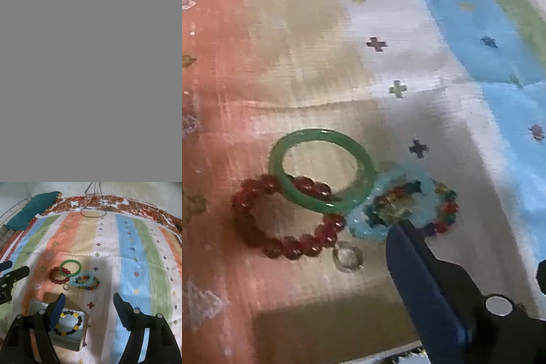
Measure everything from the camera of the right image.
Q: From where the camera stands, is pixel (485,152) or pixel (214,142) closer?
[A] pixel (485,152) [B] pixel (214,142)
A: [B]
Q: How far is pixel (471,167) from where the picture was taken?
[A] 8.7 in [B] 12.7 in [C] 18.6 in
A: [B]
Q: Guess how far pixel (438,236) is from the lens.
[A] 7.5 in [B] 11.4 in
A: [B]
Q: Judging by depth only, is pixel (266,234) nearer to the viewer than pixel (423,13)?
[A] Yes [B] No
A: [A]
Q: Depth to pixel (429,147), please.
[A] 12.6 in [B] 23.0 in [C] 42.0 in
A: [A]
